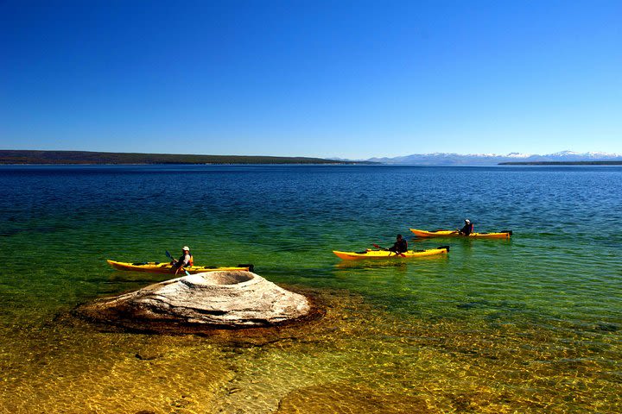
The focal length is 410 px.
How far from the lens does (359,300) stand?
1786 cm

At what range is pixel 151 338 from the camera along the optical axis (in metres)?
13.6

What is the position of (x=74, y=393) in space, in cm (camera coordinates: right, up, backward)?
(-593, -470, -1041)

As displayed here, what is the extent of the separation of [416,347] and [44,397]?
10.4m

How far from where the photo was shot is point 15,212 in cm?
4769

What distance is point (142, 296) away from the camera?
52.5 feet

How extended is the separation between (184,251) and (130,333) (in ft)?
24.5

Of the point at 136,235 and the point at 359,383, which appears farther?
the point at 136,235

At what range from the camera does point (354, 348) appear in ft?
42.9

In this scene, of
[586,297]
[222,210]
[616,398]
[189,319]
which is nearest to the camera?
[616,398]

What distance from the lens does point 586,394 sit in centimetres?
1039

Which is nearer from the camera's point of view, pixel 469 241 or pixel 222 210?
pixel 469 241

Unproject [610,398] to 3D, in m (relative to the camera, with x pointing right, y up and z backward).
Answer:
(7.37, -4.73, -10.20)

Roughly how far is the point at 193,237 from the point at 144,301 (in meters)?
17.7

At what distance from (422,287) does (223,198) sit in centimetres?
5174

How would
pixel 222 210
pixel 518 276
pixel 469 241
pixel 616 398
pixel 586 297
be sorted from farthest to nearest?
pixel 222 210 → pixel 469 241 → pixel 518 276 → pixel 586 297 → pixel 616 398

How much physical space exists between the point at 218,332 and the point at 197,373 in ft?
8.87

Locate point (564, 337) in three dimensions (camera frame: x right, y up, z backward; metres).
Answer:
(8.31, -4.29, -13.58)

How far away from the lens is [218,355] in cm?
1245

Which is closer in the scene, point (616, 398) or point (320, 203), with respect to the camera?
point (616, 398)

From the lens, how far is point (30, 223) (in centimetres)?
3909

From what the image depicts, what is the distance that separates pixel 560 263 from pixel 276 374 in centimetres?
1986

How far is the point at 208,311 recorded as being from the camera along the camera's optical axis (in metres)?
14.8
